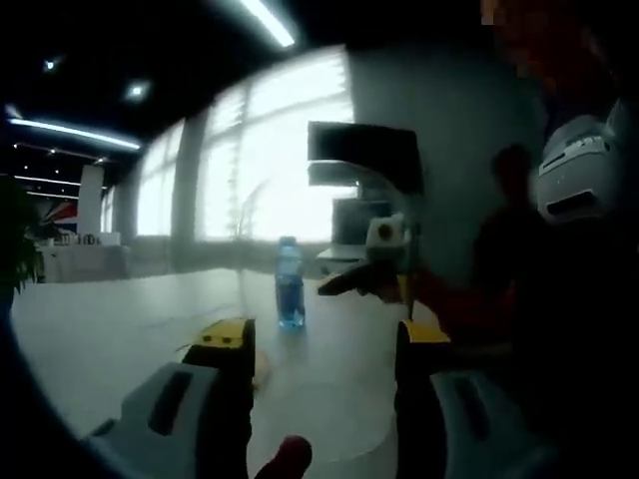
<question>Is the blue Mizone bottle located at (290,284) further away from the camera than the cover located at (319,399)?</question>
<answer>Yes.</answer>
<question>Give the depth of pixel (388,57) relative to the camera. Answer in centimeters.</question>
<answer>Roughly 128cm from the viewpoint.</answer>
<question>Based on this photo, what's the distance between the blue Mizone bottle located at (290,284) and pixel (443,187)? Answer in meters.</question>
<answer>Roughly 1.11m in a straight line.</answer>
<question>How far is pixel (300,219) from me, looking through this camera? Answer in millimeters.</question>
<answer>1552mm or so.</answer>
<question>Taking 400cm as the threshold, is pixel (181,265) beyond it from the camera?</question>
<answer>No.</answer>
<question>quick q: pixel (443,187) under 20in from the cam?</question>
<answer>No.</answer>
